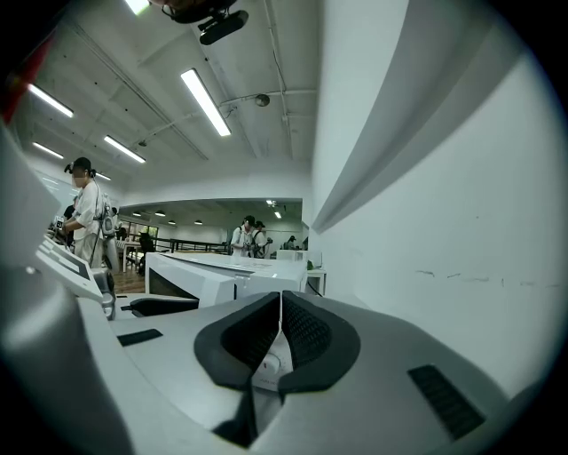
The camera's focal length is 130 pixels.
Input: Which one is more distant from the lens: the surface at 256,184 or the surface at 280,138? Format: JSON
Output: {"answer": "surface at 256,184"}
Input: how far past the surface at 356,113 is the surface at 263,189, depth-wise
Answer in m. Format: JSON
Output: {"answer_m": 2.50}
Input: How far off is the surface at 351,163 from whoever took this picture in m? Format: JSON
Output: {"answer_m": 0.60}
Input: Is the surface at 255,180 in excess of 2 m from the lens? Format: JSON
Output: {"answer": true}
